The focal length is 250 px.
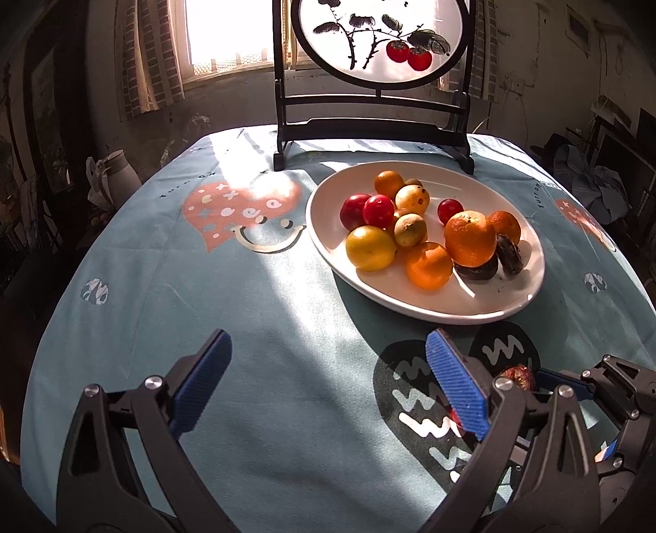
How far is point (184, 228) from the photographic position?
0.26m

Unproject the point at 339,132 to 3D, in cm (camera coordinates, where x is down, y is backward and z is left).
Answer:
(-22.9, -41.2, -2.0)

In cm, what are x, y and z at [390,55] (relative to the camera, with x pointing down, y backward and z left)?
(-34.5, -31.2, -10.5)

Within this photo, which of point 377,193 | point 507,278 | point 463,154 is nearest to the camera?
point 507,278

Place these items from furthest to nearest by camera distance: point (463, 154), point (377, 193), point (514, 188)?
point (463, 154) → point (514, 188) → point (377, 193)

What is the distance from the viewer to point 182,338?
0.17 m

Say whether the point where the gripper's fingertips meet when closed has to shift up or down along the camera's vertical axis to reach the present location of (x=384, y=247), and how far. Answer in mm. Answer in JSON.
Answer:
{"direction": "up", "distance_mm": 45}

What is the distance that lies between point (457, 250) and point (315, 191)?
0.505 feet

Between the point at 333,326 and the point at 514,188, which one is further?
the point at 514,188

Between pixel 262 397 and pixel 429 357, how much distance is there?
0.11 meters

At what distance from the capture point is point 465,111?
0.36 metres

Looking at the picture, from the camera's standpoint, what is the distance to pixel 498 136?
2.962ft

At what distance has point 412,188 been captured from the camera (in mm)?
255

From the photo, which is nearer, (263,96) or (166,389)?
(166,389)

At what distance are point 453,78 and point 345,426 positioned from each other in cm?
98.6

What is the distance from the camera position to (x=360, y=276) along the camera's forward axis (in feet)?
0.68

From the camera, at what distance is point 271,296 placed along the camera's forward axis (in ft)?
0.66

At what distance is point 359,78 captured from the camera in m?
0.35

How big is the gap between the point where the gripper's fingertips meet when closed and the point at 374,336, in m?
0.06

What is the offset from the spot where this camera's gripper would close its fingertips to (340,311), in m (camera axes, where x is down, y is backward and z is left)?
(0.005, -0.062, -0.009)

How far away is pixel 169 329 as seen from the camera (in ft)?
0.56

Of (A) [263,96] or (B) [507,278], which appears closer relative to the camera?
(B) [507,278]

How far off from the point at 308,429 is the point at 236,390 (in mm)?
55

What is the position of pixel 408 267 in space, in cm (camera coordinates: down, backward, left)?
(0.5, -19.1, -6.3)

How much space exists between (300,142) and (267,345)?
432 mm

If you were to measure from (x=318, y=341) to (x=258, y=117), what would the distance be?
1.01 m

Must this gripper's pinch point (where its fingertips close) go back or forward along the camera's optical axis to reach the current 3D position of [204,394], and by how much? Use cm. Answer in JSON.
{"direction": "back", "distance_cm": 5.2}
